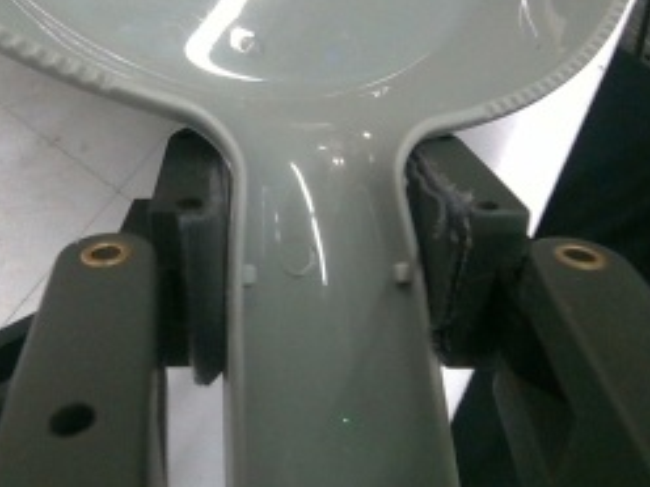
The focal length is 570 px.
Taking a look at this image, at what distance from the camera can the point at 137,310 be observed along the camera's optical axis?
63mm

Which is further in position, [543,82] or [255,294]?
[543,82]

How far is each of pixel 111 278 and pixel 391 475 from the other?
45 millimetres

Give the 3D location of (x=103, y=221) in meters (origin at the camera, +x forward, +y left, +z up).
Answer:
(0.138, 0.056, 0.006)

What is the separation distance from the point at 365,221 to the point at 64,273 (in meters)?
0.047

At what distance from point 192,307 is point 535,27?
0.101m

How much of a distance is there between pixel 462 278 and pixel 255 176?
0.036 meters

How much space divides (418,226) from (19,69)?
0.114m

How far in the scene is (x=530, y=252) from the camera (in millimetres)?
79

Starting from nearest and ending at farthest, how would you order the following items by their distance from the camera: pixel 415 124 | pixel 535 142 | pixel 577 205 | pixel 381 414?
1. pixel 381 414
2. pixel 415 124
3. pixel 535 142
4. pixel 577 205

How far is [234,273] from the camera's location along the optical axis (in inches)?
3.29

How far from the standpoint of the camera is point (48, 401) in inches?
1.97

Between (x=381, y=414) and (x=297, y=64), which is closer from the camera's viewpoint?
(x=381, y=414)

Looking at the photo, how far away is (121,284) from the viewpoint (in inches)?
2.62

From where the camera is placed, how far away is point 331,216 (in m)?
0.093

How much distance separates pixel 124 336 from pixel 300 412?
0.031 m

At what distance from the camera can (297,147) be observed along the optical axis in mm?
97

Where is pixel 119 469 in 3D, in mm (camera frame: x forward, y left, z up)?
(45, 17, -18)

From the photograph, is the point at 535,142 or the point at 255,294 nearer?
the point at 255,294

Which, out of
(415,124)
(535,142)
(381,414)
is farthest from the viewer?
(535,142)

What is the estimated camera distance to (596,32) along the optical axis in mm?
121

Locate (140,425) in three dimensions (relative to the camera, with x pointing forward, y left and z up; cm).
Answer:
(4.9, 1.6, -1.6)

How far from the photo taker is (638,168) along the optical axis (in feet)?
1.146
